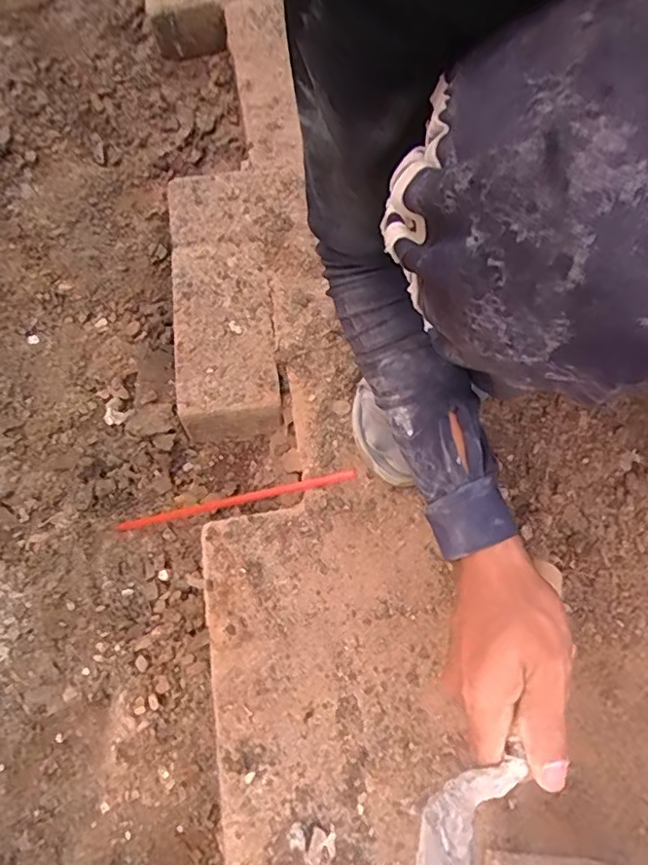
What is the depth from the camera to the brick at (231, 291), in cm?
63.5
